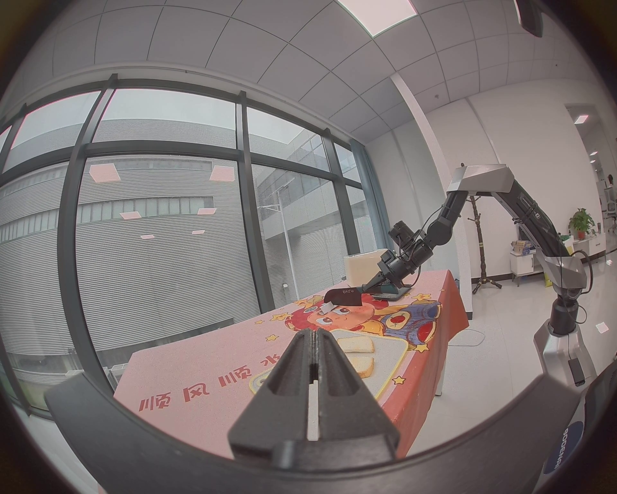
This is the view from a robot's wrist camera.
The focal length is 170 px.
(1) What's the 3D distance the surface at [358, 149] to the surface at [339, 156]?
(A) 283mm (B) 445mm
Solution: B
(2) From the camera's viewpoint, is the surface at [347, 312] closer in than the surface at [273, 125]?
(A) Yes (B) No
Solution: A
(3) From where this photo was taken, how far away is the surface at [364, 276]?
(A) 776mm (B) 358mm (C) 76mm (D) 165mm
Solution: A
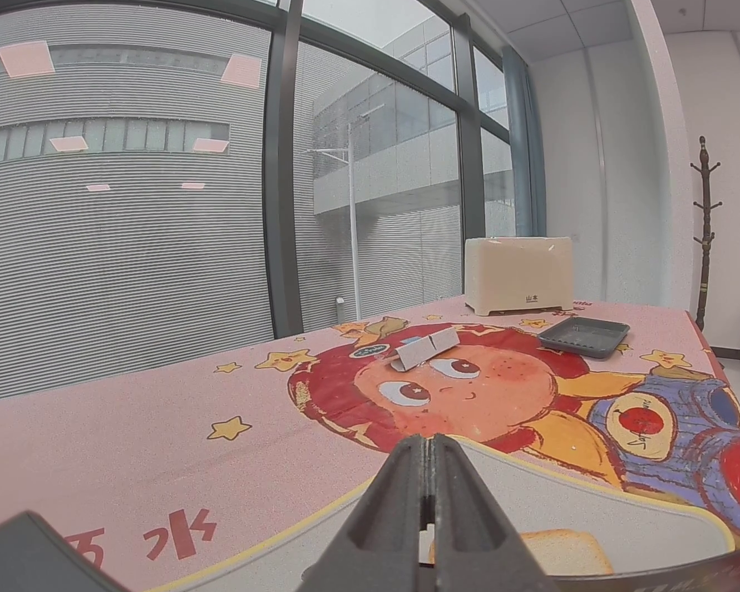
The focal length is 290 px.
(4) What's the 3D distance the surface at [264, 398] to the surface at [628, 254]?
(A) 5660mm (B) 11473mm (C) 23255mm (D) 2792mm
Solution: D
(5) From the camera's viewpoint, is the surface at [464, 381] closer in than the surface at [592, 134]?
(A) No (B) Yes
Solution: B
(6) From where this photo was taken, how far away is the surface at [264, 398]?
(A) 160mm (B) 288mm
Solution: B
